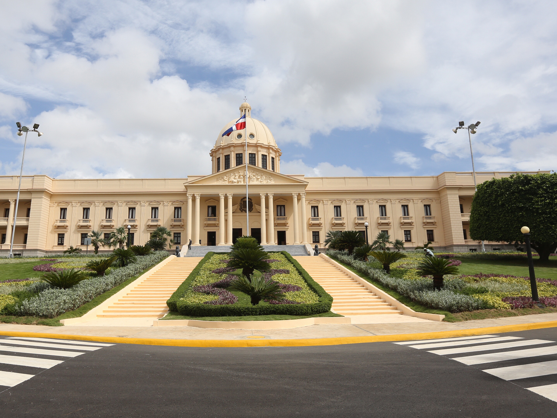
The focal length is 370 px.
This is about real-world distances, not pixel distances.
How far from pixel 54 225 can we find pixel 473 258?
47186 mm

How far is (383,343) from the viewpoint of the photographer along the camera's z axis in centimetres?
1032

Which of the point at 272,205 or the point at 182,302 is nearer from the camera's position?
the point at 182,302

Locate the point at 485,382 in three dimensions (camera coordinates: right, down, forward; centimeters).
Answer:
(321, 273, 610)

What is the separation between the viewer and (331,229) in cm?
4910

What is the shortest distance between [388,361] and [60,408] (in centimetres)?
596

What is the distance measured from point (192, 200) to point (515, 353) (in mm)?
40287

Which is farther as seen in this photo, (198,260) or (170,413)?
(198,260)

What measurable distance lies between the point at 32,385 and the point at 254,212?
42488 mm

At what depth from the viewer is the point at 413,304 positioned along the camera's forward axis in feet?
55.9

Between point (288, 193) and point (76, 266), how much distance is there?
25594 mm

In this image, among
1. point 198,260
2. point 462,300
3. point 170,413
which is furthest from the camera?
point 198,260

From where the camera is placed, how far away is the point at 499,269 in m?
25.7

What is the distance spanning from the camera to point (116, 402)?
4.87 metres

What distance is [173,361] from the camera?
7.41m

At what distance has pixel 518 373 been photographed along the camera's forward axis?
657cm

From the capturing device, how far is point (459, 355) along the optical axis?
8.10 meters

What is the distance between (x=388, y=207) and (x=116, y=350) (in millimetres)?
45820

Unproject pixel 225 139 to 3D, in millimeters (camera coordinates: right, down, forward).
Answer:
(-8133, -10492, 55511)

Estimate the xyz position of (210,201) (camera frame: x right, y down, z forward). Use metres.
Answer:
(-9.00, -1.01, 47.75)

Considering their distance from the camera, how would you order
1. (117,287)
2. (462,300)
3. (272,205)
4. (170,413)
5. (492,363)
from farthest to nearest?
(272,205), (117,287), (462,300), (492,363), (170,413)

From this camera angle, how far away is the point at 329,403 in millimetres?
5131

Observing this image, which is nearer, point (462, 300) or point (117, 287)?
point (462, 300)
